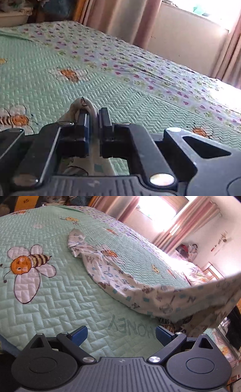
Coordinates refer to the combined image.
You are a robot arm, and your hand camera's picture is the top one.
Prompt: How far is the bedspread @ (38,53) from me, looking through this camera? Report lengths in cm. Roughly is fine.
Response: I'd say 101 centimeters.

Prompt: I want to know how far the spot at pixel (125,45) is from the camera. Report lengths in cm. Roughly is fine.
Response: It's about 164 centimeters away.

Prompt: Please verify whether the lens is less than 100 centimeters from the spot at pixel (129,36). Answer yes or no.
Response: no

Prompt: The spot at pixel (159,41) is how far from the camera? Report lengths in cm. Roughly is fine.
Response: I'd say 252 centimeters.

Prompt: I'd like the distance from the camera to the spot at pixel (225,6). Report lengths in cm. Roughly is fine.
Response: Around 246 centimeters.

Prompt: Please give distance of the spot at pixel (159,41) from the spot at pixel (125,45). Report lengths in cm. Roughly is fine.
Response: 101 centimeters or so.

